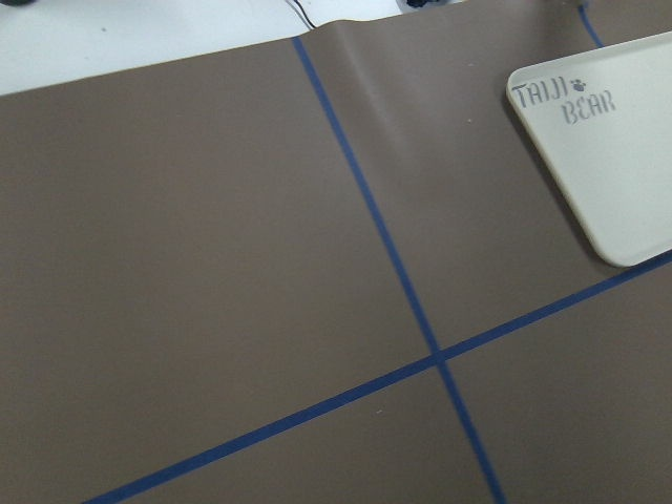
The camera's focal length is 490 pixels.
### The point at (498,23): how much farther than the point at (125,271)?
[1] 0.385 m
[2] 0.249 m
[3] 0.597 m
[4] 0.925 m
[2] 0.249 m

### which is nearer, the point at (151,276) or the point at (601,316)
[1] the point at (601,316)
[2] the point at (151,276)
[2] the point at (151,276)

### depth of the point at (426,264)
[1] 0.049 m
[2] 0.499 m
[3] 0.107 m
[4] 0.231 m
[2] 0.499 m

### Estimate the true distance between the point at (6,202) and the point at (426,264).
[1] 0.383 m
[2] 0.771 m
[1] 0.383 m

### Has the point at (6,202) got more than 0.8 m of space between it and the camera?
[1] No
[2] Yes
[1] No

